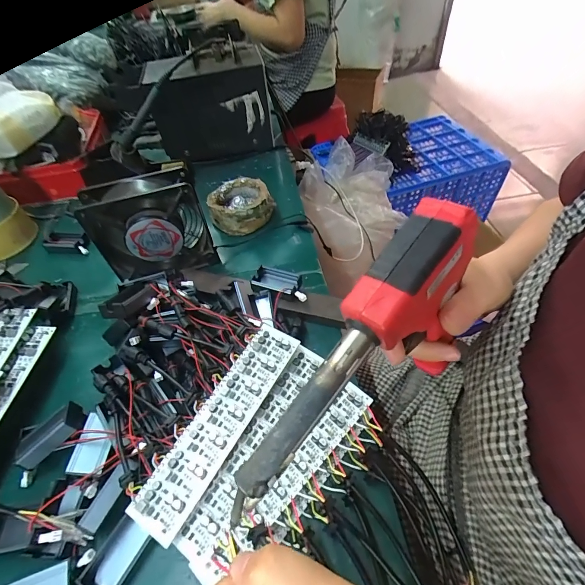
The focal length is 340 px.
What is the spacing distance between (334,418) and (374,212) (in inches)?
23.97

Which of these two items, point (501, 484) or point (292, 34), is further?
point (292, 34)

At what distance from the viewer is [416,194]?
1.089 meters

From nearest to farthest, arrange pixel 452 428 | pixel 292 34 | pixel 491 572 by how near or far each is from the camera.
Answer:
pixel 491 572, pixel 452 428, pixel 292 34

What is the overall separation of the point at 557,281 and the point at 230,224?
0.367m

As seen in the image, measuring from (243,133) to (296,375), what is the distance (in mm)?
451

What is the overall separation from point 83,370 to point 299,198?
542mm

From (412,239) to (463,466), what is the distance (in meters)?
0.247

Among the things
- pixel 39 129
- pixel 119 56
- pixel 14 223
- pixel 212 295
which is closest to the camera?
pixel 212 295

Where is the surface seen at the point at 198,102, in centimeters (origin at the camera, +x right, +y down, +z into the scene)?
(-14.2, -28.5, 50.4)

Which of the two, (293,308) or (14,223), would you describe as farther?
(14,223)

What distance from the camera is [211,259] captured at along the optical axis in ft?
1.414

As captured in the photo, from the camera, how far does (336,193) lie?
2.704 feet

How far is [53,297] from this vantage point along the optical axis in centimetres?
40.3

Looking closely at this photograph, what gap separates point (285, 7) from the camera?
1018mm

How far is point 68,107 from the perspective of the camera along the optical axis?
600 mm

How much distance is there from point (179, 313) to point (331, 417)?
170 mm

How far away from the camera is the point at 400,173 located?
1.064 meters

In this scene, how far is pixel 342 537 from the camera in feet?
0.783

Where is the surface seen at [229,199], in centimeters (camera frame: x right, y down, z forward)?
(-9.5, -13.9, 50.3)

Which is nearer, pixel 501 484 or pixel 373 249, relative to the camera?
pixel 501 484

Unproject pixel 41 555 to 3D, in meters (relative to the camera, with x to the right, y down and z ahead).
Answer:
(-0.184, 0.193, 0.246)

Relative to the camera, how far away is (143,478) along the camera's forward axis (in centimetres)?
24.8
